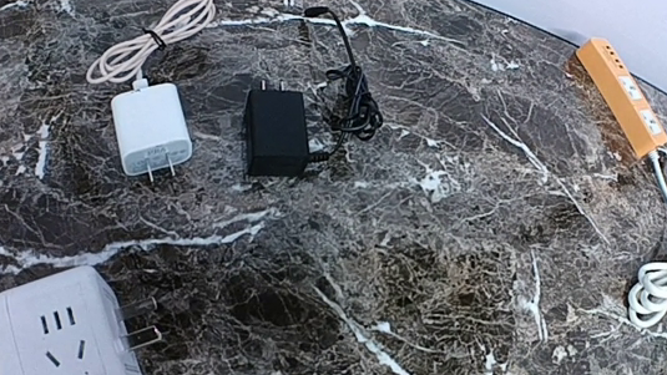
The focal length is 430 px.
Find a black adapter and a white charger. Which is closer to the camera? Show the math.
Black adapter: at (277, 138), depth ≈ 23.9 cm
White charger: at (62, 346), depth ≈ 13.2 cm
Compare the depths: 13.2 < 23.9
Answer: white charger
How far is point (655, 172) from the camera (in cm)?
44.9
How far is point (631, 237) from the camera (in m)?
0.38
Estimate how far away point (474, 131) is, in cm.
34.2
